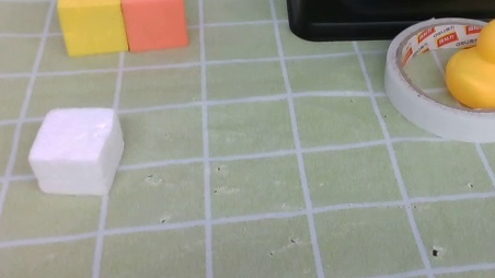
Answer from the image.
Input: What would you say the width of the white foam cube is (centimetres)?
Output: roughly 4.5 centimetres
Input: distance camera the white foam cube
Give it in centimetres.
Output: roughly 32.2 centimetres
